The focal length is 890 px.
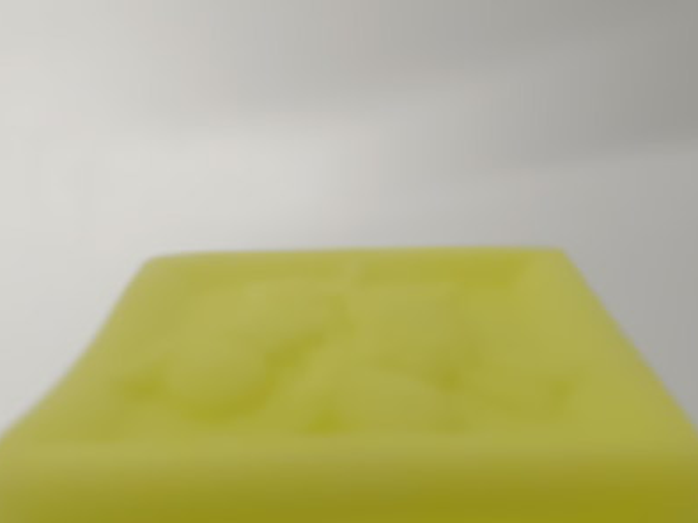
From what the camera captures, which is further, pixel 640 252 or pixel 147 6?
pixel 640 252

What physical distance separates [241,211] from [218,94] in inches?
1.45

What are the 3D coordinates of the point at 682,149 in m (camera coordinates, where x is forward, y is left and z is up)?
(0.274, -0.102, 0.034)

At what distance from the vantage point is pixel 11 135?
0.277 meters

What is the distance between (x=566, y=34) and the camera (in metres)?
0.265

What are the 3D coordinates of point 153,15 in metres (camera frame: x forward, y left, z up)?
(0.265, 0.057, 0.072)

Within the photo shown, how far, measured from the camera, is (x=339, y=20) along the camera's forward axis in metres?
0.264

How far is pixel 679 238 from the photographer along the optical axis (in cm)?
28.2

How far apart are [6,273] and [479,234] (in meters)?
0.152

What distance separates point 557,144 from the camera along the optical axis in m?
0.275

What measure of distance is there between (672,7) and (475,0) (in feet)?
0.188

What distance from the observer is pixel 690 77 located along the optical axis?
26.7 centimetres

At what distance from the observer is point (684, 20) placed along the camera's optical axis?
262mm

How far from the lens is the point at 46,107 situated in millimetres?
274

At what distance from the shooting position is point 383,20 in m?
0.264

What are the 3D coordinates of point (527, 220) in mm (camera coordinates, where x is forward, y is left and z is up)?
(282, -56, 13)

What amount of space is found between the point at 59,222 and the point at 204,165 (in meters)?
0.050

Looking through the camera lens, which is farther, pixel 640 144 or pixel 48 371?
pixel 48 371

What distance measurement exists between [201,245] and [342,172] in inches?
2.01

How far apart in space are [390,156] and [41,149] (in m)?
0.107

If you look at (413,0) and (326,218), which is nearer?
(413,0)
